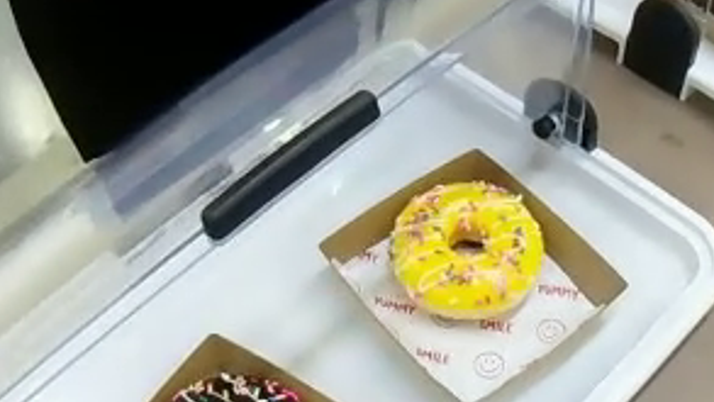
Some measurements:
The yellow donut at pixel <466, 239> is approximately 9.0 cm in width.
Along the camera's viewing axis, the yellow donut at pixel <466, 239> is 55.6 cm out.
